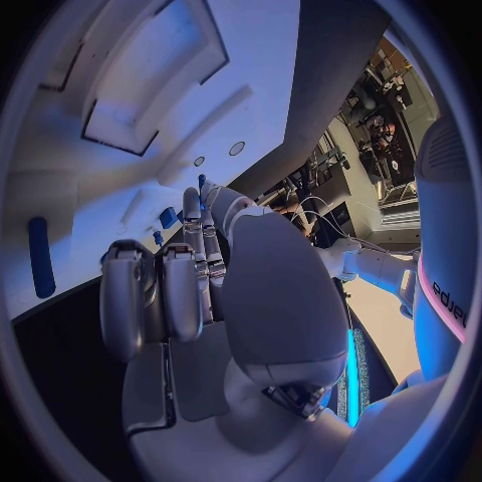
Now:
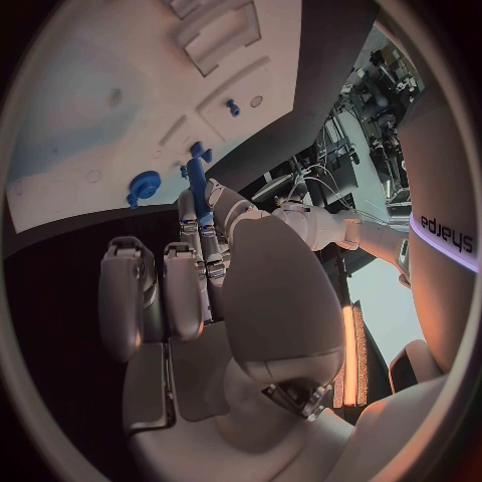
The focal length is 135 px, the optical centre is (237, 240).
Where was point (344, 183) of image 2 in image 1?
[337, 192]
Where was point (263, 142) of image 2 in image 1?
[251, 178]
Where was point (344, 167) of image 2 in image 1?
[336, 176]
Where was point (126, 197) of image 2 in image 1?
[101, 268]
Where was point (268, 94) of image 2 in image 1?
[252, 135]
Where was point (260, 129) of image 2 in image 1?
[246, 170]
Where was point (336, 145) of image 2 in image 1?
[327, 155]
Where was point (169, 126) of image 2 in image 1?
[125, 206]
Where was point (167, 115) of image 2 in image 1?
[118, 200]
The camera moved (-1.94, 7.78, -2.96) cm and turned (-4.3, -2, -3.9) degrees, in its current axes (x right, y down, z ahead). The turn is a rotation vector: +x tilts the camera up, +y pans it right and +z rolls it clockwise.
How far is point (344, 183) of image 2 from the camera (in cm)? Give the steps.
In image 1: (337, 192)
Lens distortion: too large to triangulate
Depth by eye ≈ 113.9 cm
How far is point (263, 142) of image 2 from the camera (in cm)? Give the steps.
In image 1: (251, 178)
Lens distortion: too large to triangulate
Depth by eye ≈ 33.5 cm
